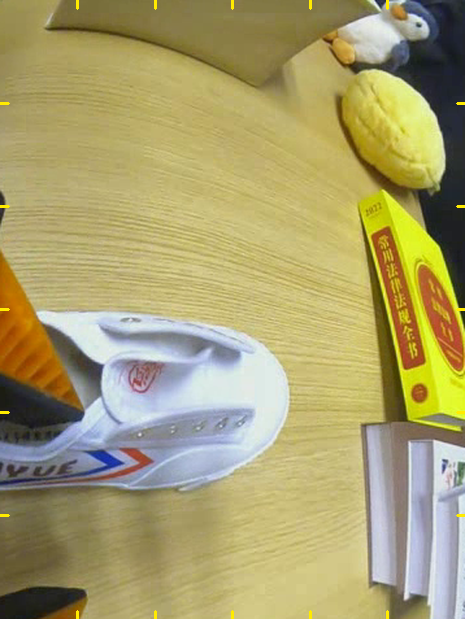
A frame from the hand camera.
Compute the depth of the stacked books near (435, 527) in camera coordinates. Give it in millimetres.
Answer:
304
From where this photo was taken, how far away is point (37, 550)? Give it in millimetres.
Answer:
153
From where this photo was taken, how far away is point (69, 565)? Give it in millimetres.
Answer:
161
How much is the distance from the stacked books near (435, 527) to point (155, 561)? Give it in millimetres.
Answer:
290
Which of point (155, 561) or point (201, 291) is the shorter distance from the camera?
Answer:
point (155, 561)
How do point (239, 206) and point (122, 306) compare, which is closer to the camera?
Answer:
point (122, 306)
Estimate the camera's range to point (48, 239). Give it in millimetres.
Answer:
214
